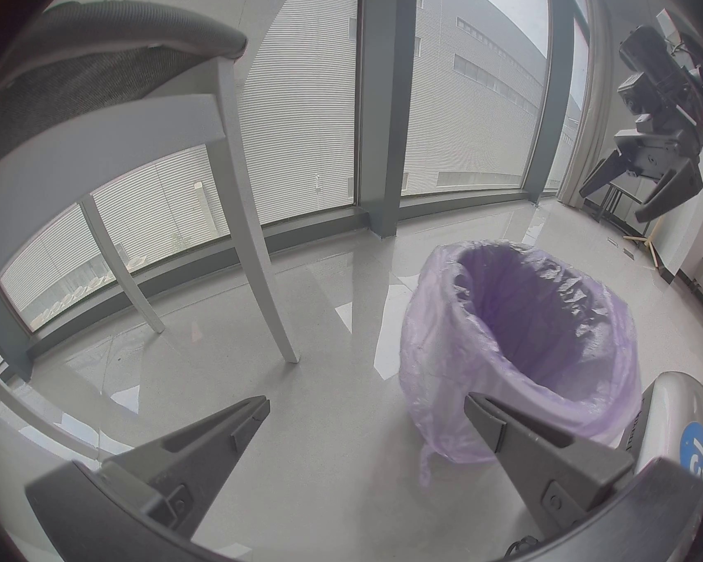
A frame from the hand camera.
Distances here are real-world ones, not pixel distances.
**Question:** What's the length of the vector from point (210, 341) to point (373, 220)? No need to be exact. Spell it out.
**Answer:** five hundred seventy-five millimetres

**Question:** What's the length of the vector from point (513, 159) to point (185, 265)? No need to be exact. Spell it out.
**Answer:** one thousand seven hundred thirty-nine millimetres

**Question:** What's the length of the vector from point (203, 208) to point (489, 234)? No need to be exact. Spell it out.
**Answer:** nine hundred ninety-eight millimetres

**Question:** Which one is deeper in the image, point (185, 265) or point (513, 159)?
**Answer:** point (513, 159)

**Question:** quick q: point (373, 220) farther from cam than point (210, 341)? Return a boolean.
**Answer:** true

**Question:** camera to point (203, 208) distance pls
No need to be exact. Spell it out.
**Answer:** five hundred twenty millimetres

